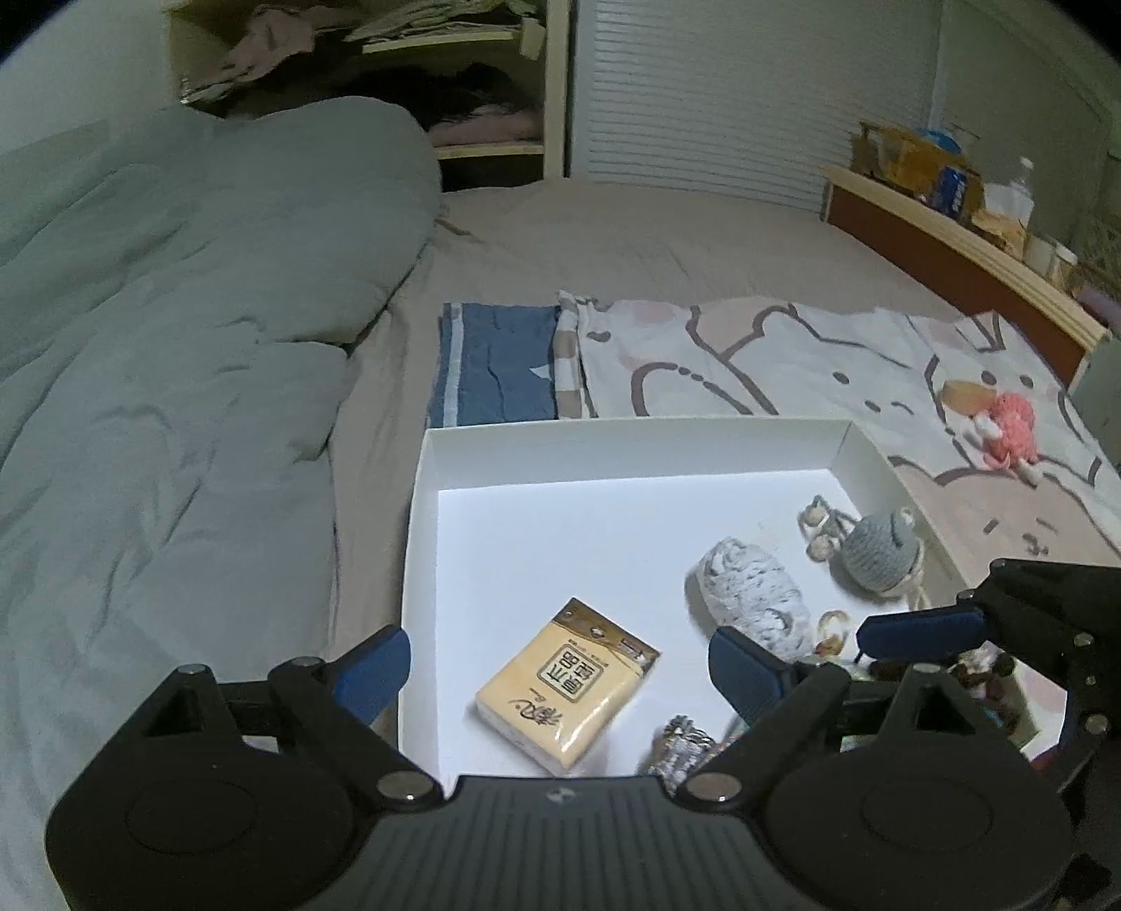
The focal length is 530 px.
In this photo, of the tan tissue packet and the cat-print blanket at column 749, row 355, the one closer to the camera is the tan tissue packet.
The distance separating the tan tissue packet at column 566, row 685 and the pale knitted toy at column 749, row 593 is roughly 10.2 centimeters.
For the tan tissue packet, the width is 5.1 centimeters.
